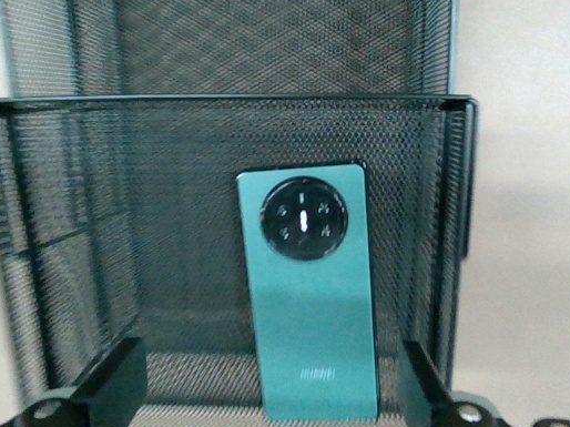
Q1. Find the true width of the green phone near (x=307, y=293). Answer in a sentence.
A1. The green phone near (x=307, y=293) is roughly 6.9 cm across.

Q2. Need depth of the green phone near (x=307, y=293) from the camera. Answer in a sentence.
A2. The distance from the camera to the green phone near (x=307, y=293) is 24.3 cm.

